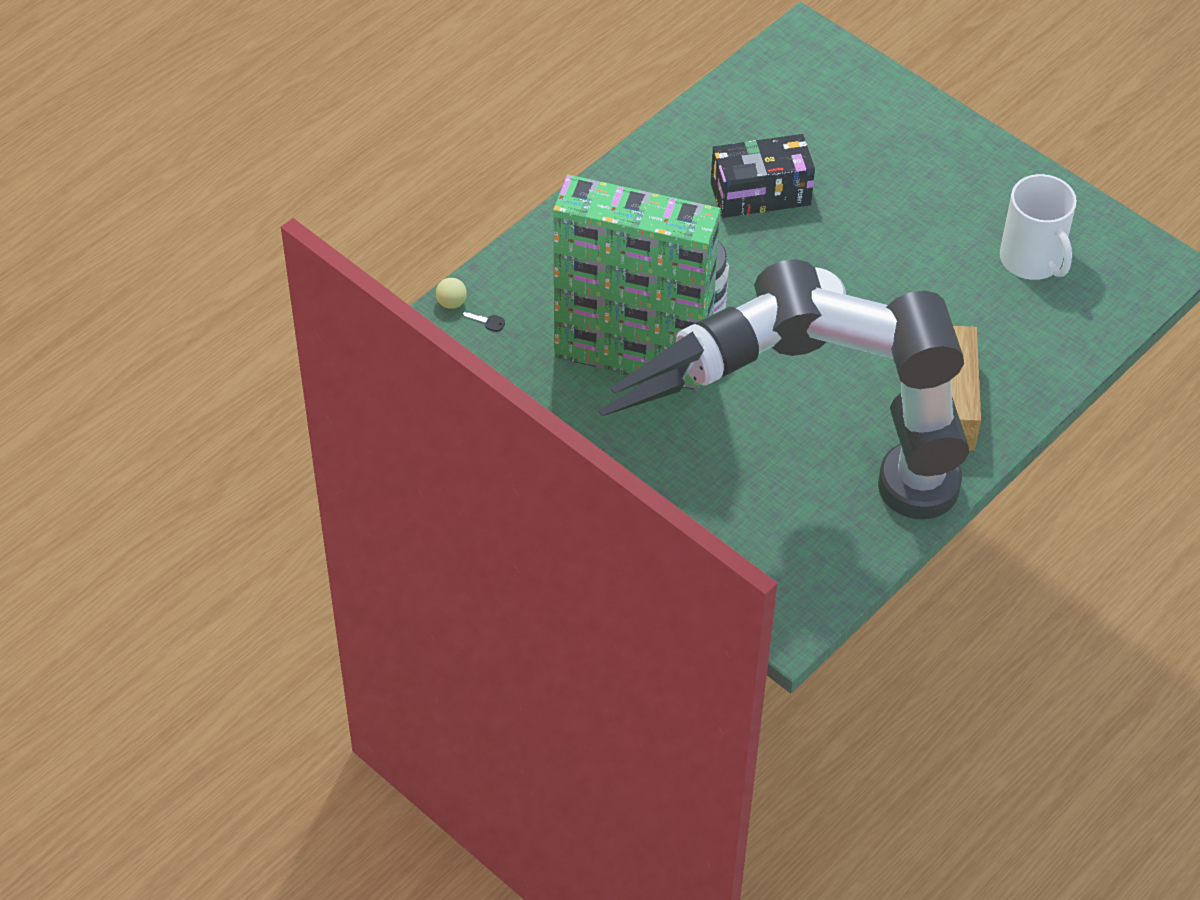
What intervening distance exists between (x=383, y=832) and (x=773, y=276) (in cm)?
133.7

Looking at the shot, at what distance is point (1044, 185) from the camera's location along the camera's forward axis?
3298 millimetres

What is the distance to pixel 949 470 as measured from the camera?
3032mm

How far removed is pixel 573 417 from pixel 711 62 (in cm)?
185.0

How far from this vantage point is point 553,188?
4679 millimetres

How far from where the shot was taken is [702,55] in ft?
16.039

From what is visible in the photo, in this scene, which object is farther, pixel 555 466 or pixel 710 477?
pixel 710 477

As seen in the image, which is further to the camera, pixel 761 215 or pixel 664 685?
pixel 761 215

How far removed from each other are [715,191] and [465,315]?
389 millimetres

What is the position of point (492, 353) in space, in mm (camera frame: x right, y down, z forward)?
(-137, -123, 3245)

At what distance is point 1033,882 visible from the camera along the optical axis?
384.1cm

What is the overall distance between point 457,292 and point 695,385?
1.087 ft

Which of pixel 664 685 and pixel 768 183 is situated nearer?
pixel 664 685

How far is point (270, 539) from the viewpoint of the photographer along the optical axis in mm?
4204

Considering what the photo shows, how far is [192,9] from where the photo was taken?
16.244 feet

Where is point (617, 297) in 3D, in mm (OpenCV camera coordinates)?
(21, -187, 3111)

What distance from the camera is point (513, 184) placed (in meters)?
4.684
